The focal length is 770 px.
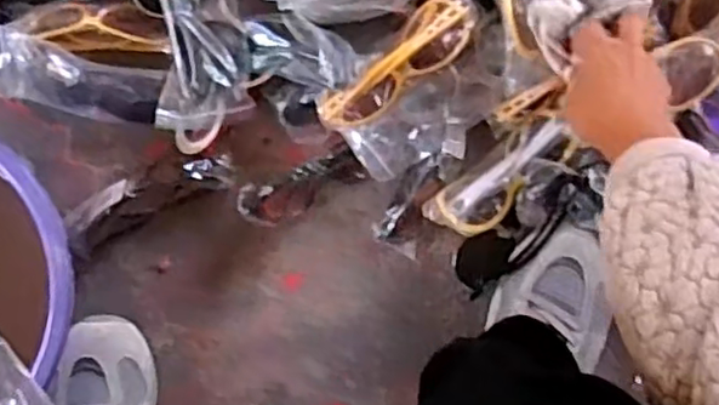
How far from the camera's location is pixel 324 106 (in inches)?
25.12

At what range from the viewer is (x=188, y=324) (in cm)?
70.0

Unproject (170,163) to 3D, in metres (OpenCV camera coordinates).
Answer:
(-0.169, -0.035, 0.688)

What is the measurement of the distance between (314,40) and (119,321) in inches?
11.54

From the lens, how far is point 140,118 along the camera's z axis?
2.277 ft

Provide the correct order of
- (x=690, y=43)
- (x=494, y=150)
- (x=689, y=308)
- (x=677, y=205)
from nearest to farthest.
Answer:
(x=689, y=308)
(x=677, y=205)
(x=690, y=43)
(x=494, y=150)

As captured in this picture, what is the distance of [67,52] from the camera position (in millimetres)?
677

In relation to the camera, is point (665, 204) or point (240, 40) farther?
point (240, 40)

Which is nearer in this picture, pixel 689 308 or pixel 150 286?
pixel 689 308

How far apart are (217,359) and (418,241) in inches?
8.16

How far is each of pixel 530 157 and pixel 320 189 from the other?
187 millimetres

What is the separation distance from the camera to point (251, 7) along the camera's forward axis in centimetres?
67.3

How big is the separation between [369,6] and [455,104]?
0.11 m

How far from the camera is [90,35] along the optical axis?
27.51 inches

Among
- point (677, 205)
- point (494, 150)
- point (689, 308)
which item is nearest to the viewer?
point (689, 308)

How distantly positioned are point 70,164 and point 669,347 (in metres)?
0.56

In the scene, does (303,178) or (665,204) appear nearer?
(665,204)

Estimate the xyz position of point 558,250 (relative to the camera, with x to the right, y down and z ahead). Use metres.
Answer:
(0.165, 0.040, 0.639)

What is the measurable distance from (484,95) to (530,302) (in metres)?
0.18

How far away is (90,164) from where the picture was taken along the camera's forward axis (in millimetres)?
706

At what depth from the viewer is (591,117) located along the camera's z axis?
0.52m

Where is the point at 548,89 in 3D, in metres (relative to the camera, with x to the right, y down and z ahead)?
(0.157, -0.094, 0.639)

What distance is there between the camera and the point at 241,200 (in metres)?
0.65
